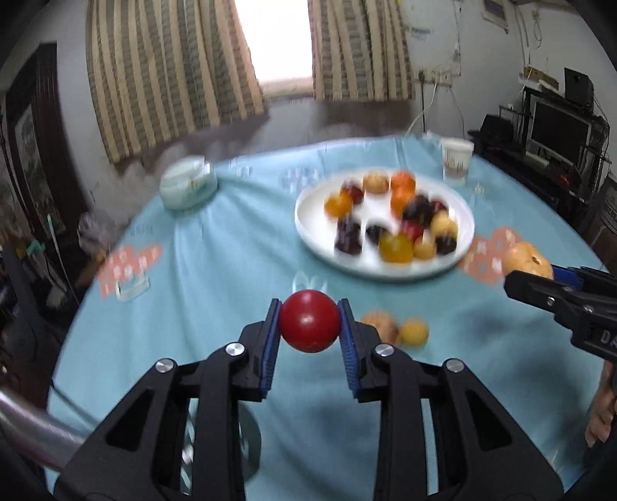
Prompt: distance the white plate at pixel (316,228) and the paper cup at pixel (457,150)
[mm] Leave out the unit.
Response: 316

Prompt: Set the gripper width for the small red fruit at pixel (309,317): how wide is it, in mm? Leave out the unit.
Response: 29

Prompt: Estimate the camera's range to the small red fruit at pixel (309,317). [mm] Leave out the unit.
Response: 99

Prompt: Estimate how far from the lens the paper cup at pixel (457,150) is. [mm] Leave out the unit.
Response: 360

